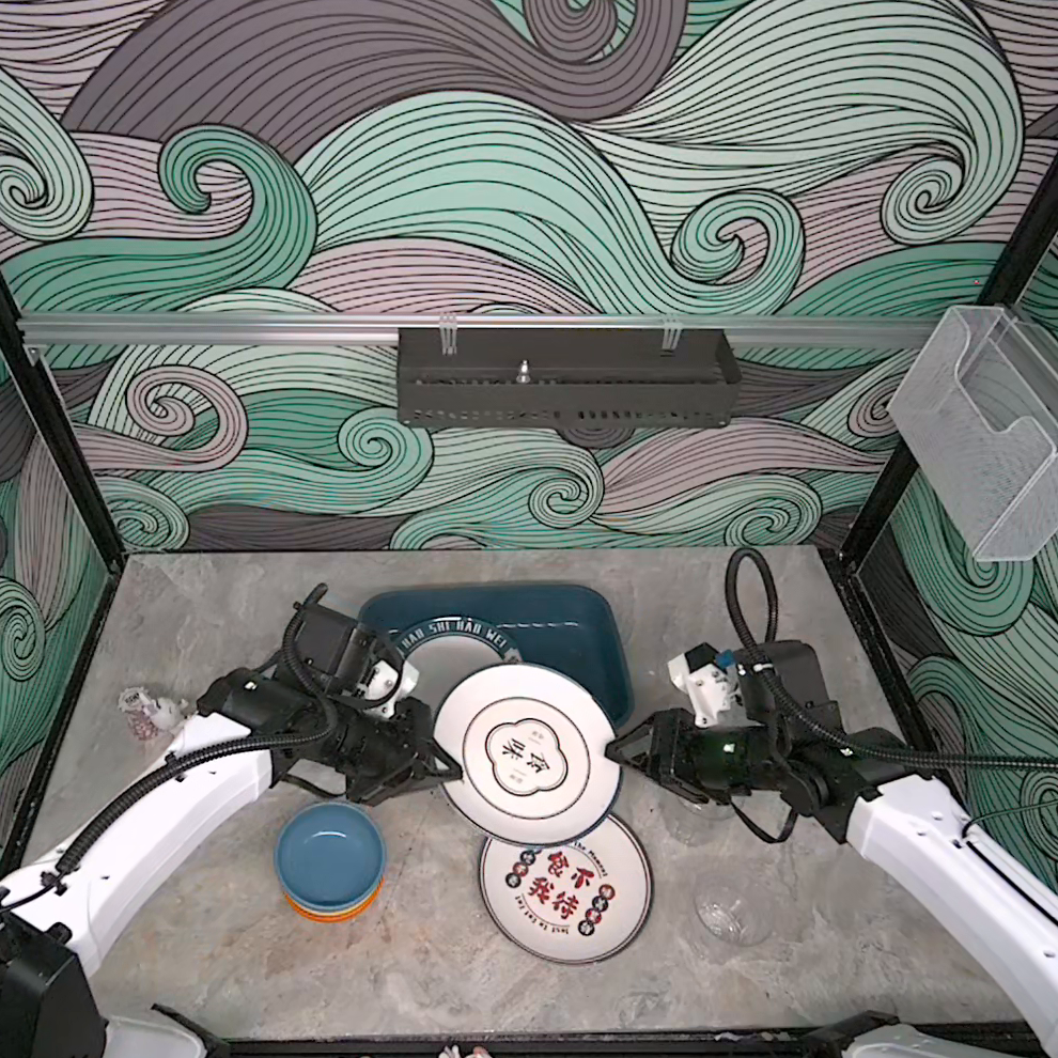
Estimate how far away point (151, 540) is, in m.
1.272
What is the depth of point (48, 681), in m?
1.093
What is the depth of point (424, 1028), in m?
0.797
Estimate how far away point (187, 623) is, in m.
1.161
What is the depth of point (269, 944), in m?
0.854
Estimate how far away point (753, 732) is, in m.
0.680
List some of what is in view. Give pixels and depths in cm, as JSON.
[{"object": "blue shallow bowl", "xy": [329, 858], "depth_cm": 83.2}, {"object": "orange shallow bowl", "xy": [327, 917], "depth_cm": 81.5}, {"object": "clear plastic cup", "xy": [728, 913], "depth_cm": 87.3}]
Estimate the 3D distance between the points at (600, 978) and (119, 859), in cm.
57.2
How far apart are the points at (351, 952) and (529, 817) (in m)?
0.268
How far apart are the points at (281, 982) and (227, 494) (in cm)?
70.0
